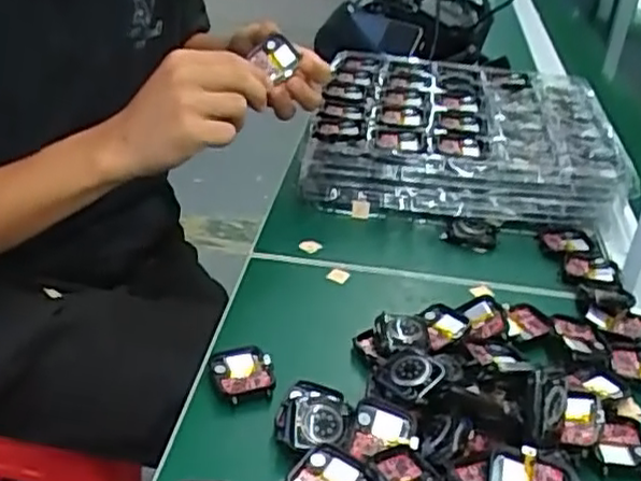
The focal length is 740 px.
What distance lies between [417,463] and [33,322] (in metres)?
0.441

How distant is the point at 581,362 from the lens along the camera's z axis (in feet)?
1.623

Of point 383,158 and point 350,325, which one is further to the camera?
point 383,158

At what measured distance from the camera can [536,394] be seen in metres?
0.405

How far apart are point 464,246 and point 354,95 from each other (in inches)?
8.37

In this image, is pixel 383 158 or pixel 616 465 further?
pixel 383 158

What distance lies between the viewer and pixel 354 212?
0.672 meters

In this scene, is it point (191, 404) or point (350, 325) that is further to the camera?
point (350, 325)

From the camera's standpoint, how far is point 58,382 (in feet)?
2.211

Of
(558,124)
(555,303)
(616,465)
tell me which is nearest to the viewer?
(616,465)

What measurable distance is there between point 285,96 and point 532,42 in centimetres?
69.7

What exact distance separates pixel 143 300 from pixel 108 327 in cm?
4.6

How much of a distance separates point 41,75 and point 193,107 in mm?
292

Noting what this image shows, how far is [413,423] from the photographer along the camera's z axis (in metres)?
0.435

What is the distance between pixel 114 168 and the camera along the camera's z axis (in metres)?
0.587

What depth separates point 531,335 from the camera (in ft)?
1.746

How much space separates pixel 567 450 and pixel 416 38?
26.78 inches

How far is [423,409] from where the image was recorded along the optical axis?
1.456 ft

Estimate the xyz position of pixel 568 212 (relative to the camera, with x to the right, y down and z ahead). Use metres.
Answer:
(0.219, -0.025, 0.655)

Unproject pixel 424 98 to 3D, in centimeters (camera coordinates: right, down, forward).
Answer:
(10.5, -14.3, 74.6)

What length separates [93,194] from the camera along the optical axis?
596 millimetres

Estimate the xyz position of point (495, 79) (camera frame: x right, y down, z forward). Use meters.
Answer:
(0.195, -0.180, 0.824)

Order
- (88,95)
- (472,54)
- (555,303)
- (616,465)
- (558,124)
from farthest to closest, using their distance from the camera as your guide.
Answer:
1. (472,54)
2. (88,95)
3. (558,124)
4. (555,303)
5. (616,465)
